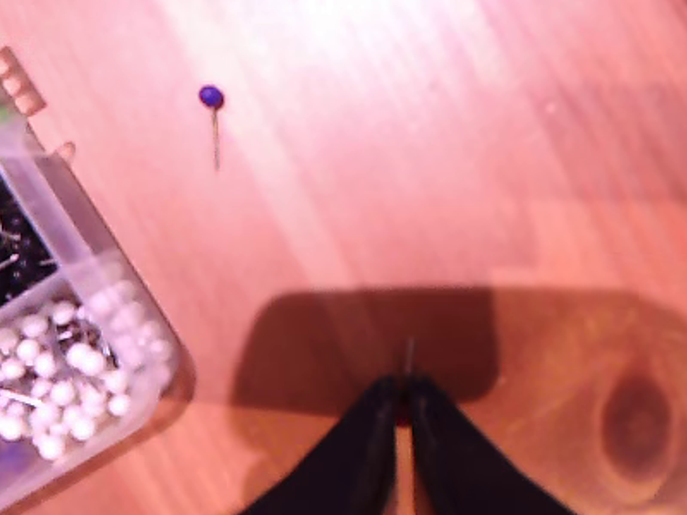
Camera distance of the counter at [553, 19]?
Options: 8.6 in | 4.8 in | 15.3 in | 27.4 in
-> 4.8 in
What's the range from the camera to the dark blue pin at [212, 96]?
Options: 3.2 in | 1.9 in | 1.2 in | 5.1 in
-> 5.1 in
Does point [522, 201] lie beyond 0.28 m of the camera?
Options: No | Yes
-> No
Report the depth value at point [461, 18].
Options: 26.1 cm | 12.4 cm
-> 12.4 cm
